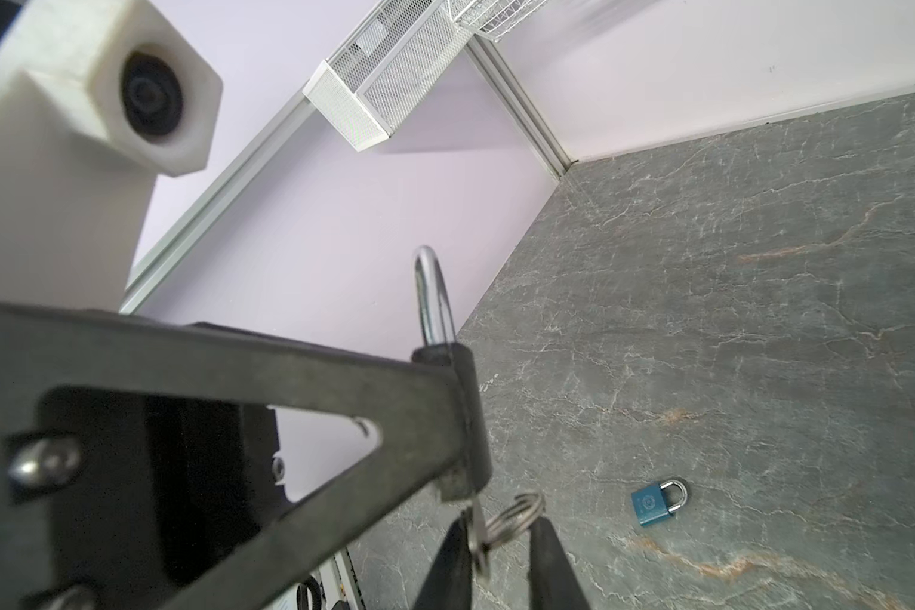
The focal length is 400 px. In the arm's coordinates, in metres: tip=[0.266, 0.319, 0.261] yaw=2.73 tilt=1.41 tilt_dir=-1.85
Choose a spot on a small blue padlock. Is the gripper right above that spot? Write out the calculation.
Small blue padlock: at (649, 503)
Going straight down, the gripper lands at: (494, 542)
Offset right in the image ~ -0.041 m, after correcting for the viewing angle (in raw pixels, the point is right of the landing spot)
Offset up in the image ~ 0.115 m
Image right, in the arm's axes = (cos(yaw), sin(yaw)) = (cos(2.73), sin(2.73)) = (-0.916, 0.400)
Image up, in the arm's axes = (-sin(yaw), cos(yaw)) = (-0.400, -0.916)
Move = offset right * image right + offset up * image up = -0.041 * (-0.916, 0.400) + 0.115 * (-0.400, -0.916) = (-0.008, -0.122) m
New position = tip + move = (0.266, 0.319) + (-0.008, -0.122) = (0.258, 0.197) m
Length of the move = sqrt((-0.008)**2 + (-0.122)**2) = 0.122 m
Lined up (within 0.02 m)? 0.122 >= 0.02, so no
